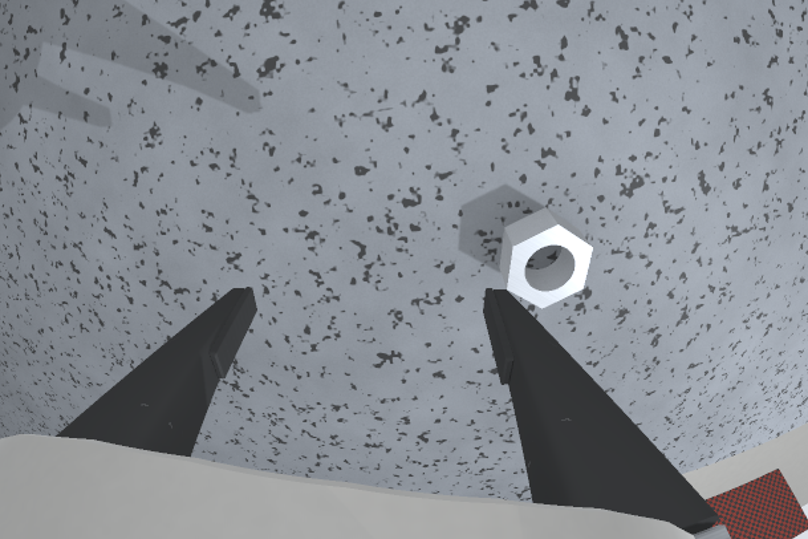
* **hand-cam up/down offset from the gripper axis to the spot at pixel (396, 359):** Down by 0.080 metres.
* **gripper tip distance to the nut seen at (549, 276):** 0.094 metres.
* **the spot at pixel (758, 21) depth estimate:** 0.123 metres.
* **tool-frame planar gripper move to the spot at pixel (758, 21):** Right by 0.161 metres and up by 0.089 metres.
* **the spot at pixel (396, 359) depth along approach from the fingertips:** 0.067 metres.
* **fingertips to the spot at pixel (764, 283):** 0.224 metres.
